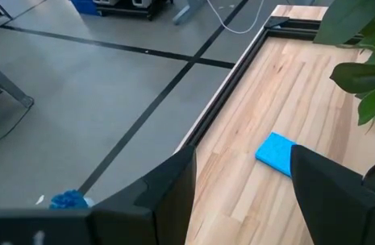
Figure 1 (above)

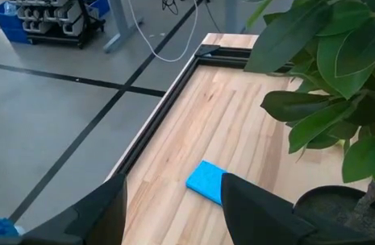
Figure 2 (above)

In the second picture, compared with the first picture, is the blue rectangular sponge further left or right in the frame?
left
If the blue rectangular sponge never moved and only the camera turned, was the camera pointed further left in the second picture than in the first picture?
no
